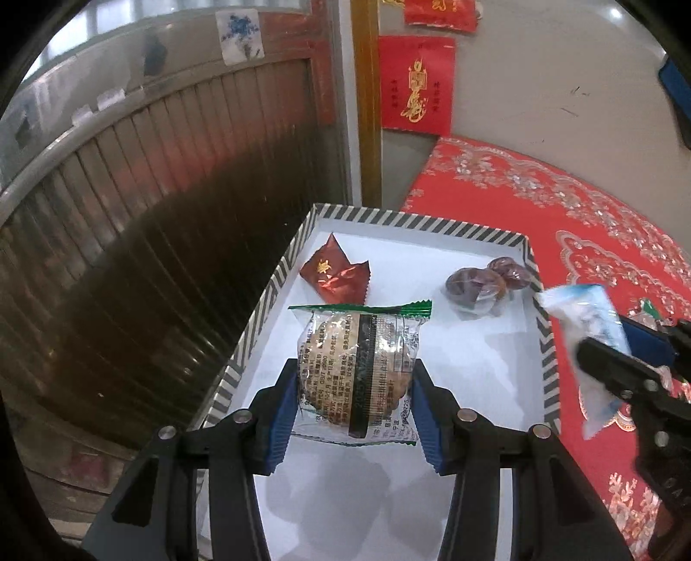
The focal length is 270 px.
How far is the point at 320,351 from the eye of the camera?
10.6 cm

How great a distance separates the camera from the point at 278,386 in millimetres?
96

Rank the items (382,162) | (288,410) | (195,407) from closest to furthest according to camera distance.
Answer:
1. (288,410)
2. (195,407)
3. (382,162)

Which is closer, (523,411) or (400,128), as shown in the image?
(523,411)

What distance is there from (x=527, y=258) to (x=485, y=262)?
0.150ft

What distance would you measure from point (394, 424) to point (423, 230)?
198mm

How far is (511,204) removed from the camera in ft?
1.064

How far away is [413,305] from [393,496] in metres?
0.125

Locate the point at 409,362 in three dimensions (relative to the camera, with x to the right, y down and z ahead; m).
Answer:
(0.024, 0.027, 0.105)

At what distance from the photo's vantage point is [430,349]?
7.73 inches

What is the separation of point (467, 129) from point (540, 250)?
1.352 ft

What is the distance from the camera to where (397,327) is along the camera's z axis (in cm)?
10.9

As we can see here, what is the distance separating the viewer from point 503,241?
231mm

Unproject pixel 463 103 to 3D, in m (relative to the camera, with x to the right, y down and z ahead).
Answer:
(0.255, -0.444, 0.447)

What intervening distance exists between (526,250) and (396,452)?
8.54 inches

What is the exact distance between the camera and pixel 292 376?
0.104 meters

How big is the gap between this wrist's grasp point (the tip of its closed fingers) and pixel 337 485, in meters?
0.088

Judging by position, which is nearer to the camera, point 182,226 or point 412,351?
point 412,351

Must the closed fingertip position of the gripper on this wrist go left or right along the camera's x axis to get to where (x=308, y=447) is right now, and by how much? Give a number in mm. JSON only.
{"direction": "left", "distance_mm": 29}

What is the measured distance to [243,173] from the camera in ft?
1.061

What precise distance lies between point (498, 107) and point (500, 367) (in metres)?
0.579

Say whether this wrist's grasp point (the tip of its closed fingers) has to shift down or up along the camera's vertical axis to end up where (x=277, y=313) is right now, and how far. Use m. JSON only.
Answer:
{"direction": "up", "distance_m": 0.021}

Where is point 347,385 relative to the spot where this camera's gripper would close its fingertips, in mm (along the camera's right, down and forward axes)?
(-2, 0, -30)

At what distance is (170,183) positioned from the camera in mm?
221

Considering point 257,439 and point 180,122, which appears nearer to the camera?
point 257,439

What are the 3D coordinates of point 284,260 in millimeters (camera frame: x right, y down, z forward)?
(-56, -31, 216)

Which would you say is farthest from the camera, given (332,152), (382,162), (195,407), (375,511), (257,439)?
(382,162)
